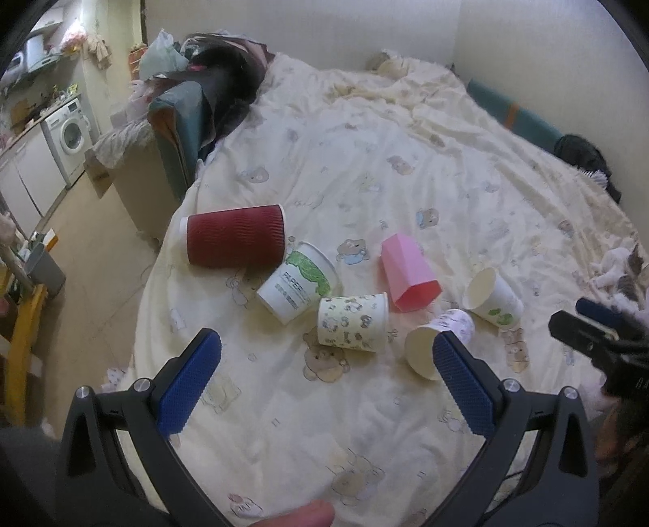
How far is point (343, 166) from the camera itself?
512 millimetres

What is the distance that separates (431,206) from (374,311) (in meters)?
0.300

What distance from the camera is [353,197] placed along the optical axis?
1.478 feet

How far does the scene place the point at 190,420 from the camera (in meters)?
0.181

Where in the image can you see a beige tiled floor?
[93,259]

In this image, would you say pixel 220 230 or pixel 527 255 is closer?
pixel 220 230

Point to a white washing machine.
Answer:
(68,134)

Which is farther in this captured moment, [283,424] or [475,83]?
[475,83]

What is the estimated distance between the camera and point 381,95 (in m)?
0.935

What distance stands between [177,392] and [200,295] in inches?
9.22

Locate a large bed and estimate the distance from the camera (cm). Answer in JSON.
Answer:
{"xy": [405, 170], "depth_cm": 51.8}

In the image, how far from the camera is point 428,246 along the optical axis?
1.280 ft

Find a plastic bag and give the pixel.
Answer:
(162, 56)

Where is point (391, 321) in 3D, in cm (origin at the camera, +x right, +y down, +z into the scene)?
(8.3, 7.8, 30.3)

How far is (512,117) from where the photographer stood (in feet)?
2.876

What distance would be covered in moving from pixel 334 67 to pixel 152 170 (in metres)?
1.234

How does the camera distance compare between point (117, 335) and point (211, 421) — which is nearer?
point (211, 421)

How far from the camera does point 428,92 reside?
0.961 metres

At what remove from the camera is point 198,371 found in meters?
0.084

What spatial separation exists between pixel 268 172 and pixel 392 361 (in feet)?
1.226

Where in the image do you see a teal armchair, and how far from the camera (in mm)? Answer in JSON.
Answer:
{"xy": [178, 121], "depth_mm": 379}

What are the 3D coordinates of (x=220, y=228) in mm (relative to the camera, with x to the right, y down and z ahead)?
(-121, -36, 268)
